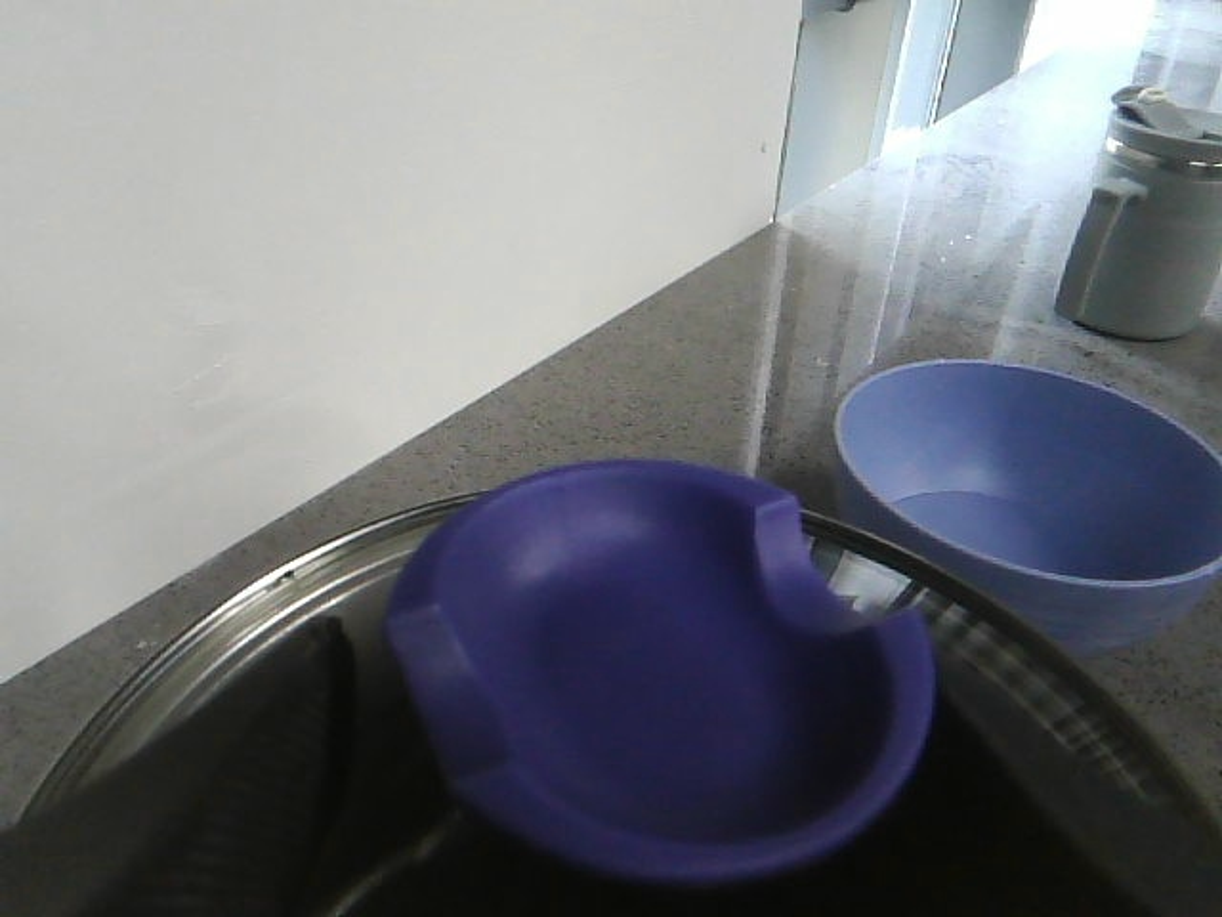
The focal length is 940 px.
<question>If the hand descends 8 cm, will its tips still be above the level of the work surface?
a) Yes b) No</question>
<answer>a</answer>
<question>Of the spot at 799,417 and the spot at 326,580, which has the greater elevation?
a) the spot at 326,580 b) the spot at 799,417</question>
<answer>a</answer>
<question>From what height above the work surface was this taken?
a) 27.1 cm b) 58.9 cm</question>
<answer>a</answer>
